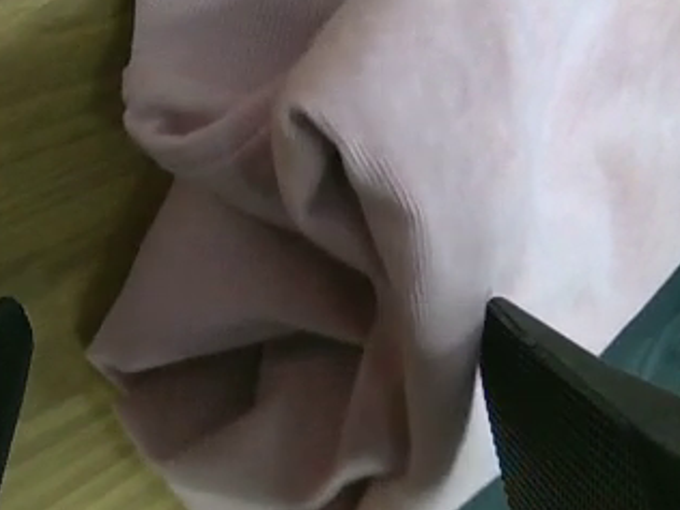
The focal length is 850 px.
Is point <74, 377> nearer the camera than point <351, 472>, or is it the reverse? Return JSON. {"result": "point <351, 472>"}
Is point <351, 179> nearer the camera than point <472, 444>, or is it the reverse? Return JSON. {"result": "point <351, 179>"}
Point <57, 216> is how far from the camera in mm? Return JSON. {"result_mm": 156}
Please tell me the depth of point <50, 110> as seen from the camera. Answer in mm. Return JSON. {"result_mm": 146}
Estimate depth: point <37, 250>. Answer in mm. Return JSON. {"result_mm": 156}
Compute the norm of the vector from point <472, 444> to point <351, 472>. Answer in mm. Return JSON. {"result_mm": 21}
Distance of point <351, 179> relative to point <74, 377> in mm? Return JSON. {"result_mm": 87}
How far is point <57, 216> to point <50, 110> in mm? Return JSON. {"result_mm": 21}
